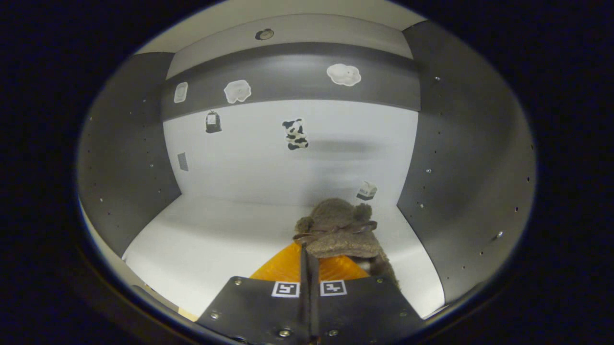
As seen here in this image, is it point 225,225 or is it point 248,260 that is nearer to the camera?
point 248,260

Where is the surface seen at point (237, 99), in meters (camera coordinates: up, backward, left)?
(0.131, -0.189, 0.106)

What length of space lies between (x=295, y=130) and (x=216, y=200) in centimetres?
22.5

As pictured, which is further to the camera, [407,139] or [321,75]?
[407,139]

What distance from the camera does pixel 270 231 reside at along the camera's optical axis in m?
0.219

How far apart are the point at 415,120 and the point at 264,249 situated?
1.048 feet

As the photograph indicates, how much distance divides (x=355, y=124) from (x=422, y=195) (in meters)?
0.163

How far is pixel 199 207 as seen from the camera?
0.819 feet

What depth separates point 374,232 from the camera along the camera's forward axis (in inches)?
8.56

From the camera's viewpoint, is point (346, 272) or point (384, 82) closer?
point (346, 272)

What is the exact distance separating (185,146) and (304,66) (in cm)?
26.3

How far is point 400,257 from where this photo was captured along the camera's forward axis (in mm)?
161

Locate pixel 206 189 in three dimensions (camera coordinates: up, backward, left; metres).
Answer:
(-0.033, -0.269, 0.211)

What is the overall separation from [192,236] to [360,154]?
0.315 m

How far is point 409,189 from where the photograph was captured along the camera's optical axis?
0.229m

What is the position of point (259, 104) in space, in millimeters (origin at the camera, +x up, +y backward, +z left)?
(118, -194, 69)

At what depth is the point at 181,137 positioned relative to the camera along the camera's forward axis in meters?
0.216

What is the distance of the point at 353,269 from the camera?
8.4 centimetres

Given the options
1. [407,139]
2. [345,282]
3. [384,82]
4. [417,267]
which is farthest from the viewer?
[407,139]

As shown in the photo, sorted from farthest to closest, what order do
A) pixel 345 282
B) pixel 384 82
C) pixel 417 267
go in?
pixel 384 82 > pixel 417 267 > pixel 345 282

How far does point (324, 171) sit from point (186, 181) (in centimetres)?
29.5

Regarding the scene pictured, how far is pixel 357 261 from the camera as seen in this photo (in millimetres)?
105

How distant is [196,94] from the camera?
178 mm
